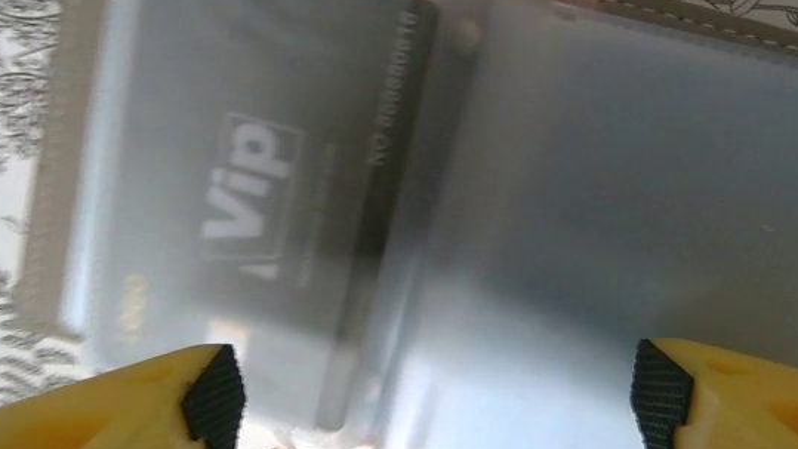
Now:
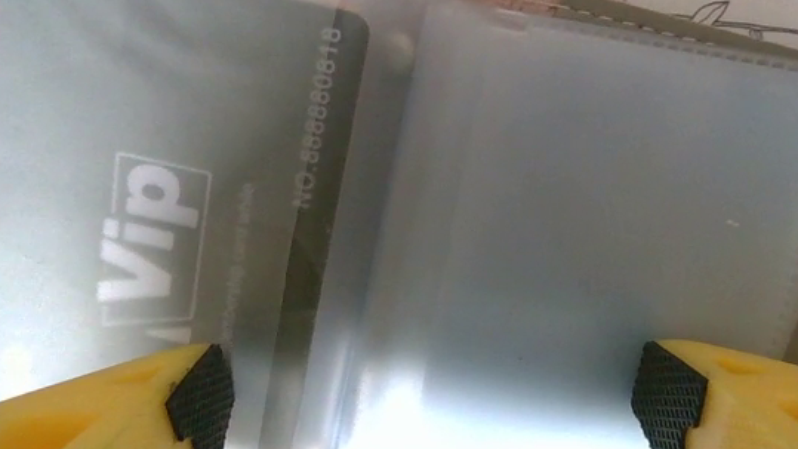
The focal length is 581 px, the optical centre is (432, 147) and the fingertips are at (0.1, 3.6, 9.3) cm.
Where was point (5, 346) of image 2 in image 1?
[127, 273]
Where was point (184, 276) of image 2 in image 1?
[274, 220]
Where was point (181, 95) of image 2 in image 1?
[283, 67]
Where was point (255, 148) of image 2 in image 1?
[339, 113]
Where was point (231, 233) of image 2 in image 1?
[315, 184]
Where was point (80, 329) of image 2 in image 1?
[186, 262]
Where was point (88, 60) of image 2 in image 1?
[211, 36]
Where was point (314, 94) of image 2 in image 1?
[391, 68]
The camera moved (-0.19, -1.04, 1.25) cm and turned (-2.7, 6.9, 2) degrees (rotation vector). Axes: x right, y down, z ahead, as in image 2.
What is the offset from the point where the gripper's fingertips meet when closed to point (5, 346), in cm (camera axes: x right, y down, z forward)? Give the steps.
Same point in image 1: (127, 273)
Lens distortion: small
With the camera's turn undone = (127, 273) rotated by (2.7, -6.9, -2) degrees = (40, 265)
Shift in y = 265 − 346 = -81 px
Pixels from centre = 265 − 147 = 118 px
Depth = (focal length × move down − pixels from centre × move ahead) ÷ shift = (581 × (-1.04) − 118 × 1.25) ÷ (-81) = (-604.24 − 147.5) ÷ (-81) = -751.74 ÷ (-81) = 9.3 cm
Right of the camera = (x − centre x) × depth ÷ focal length = (5 − 432) × 9.3 ÷ 581 = -6.8 cm
Down from the camera = (y − centre y) × depth ÷ focal length = (346 − 147) × 9.3 ÷ 581 = 3.2 cm
From the fingertips = (right, down, depth) − fingertips = (-6.8, 3.2, 9.3) − (0.1, 3.6, 9.3) = (-6.9, -0.4, 0.0) cm
Between the fingers? no
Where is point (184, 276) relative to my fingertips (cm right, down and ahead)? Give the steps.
Same point in image 1: (274, 220)
Lens distortion: small
With the camera's turn undone = (274, 220) rotated by (2.7, -6.9, -2) degrees = (199, 202)
Shift in y = 202 − 276 = -74 px
Pixels from centre = 202 − 147 = 55 px
Depth = (focal length × move down − pixels from centre × move ahead) ÷ shift = (581 × (-1.04) − 55 × 1.25) ÷ (-74) = (-604.24 − 68.75) ÷ (-74) = -672.99 ÷ (-74) = 9.1 cm
Right of the camera = (x − centre x) × depth ÷ focal length = (184 − 432) × 9.1 ÷ 581 = -3.9 cm
Down from the camera = (y − centre y) × depth ÷ focal length = (276 − 147) × 9.1 ÷ 581 = 2.0 cm
From the fingertips = (right, down, depth) − fingertips = (-3.9, 2.0, 9.1) − (0.1, 3.6, 9.3) = (-4.0, -1.6, -0.2) cm
Between the fingers? maybe
